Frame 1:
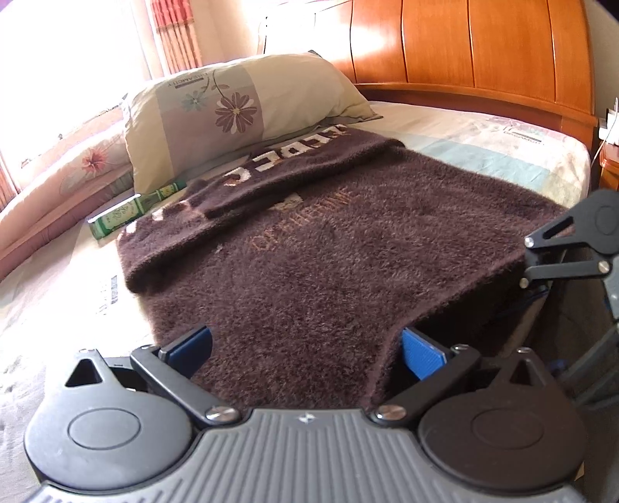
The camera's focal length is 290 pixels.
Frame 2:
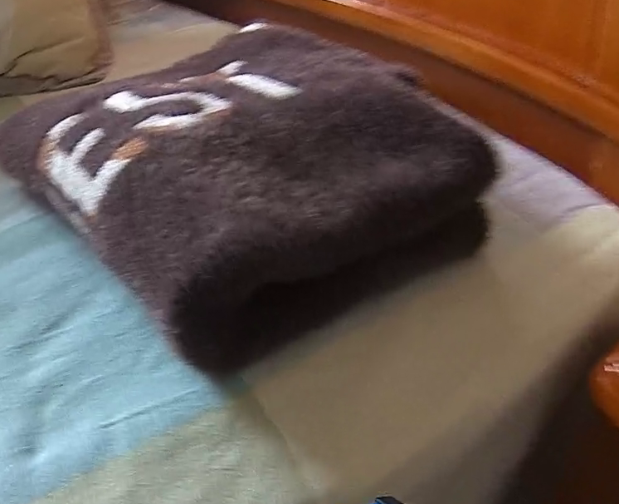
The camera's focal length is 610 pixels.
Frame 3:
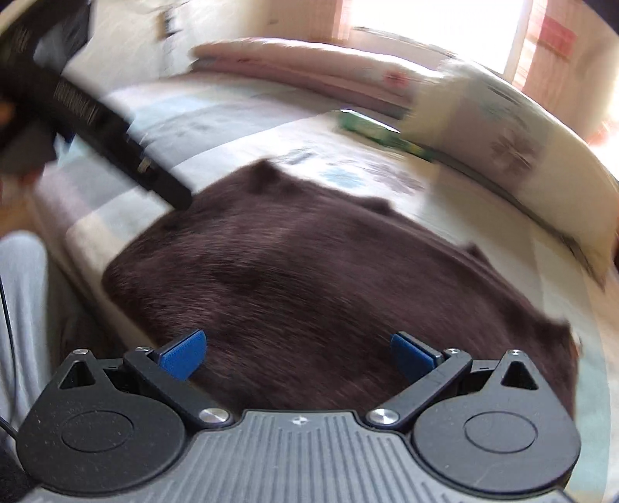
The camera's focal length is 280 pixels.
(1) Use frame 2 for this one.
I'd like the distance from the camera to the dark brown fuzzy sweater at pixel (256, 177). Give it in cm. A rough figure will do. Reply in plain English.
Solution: The camera is separated from the dark brown fuzzy sweater at pixel (256, 177) by 30 centimeters.
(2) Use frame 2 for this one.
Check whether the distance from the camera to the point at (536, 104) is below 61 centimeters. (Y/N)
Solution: Y.
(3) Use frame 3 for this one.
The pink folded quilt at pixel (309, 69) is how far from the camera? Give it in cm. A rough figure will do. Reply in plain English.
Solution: Relative to the camera, the pink folded quilt at pixel (309, 69) sits at a depth of 87 centimeters.
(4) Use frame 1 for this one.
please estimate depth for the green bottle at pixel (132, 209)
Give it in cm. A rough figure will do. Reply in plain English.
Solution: The depth at the green bottle at pixel (132, 209) is 51 centimeters.
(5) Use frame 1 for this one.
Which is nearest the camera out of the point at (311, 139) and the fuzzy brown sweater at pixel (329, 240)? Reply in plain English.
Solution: Measured from the camera, the closer of the point at (311, 139) and the fuzzy brown sweater at pixel (329, 240) is the fuzzy brown sweater at pixel (329, 240).
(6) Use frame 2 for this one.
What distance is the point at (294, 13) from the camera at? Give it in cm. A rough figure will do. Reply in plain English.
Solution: The point at (294, 13) lies at roughly 73 centimeters from the camera.
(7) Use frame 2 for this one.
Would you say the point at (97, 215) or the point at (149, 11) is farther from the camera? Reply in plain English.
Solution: Comparing the point at (97, 215) with the point at (149, 11), the object at greater depth is the point at (149, 11).
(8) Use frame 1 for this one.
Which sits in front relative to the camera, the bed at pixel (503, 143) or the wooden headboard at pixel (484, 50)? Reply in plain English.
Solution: Of the bed at pixel (503, 143) and the wooden headboard at pixel (484, 50), the one in front from the camera's view is the bed.
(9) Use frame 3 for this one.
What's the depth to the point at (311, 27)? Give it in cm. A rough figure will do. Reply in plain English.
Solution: The distance between the camera and the point at (311, 27) comes out to 203 centimeters.
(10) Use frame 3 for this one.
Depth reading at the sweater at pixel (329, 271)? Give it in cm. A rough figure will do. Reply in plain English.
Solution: Seen from the camera, the sweater at pixel (329, 271) lies at a depth of 23 centimeters.
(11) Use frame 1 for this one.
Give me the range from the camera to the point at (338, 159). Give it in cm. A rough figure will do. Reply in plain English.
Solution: Looking through the camera, the point at (338, 159) is about 41 centimeters away.
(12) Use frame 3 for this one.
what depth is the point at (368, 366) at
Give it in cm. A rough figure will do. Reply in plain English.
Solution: From the look of it, the point at (368, 366) is 18 centimeters from the camera.
